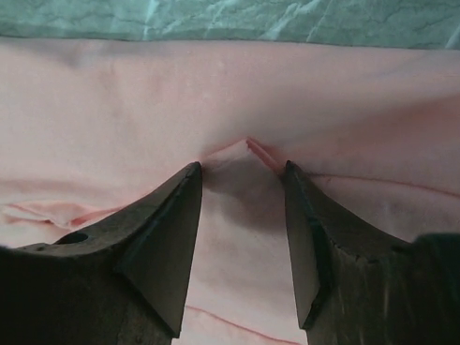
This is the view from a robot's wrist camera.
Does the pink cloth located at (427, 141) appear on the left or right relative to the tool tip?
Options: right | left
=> right
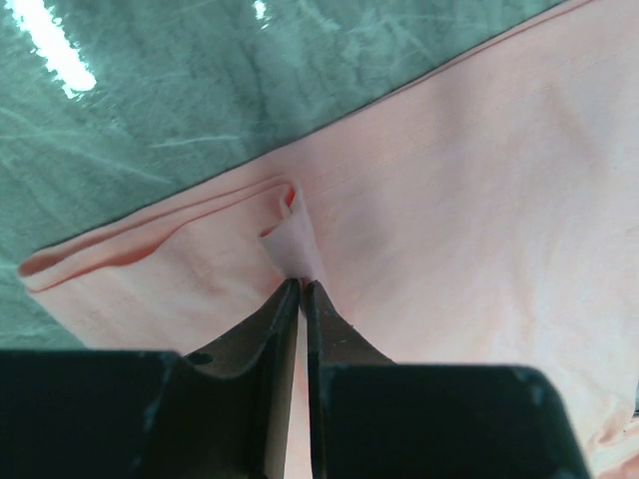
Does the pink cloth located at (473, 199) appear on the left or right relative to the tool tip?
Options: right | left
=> right
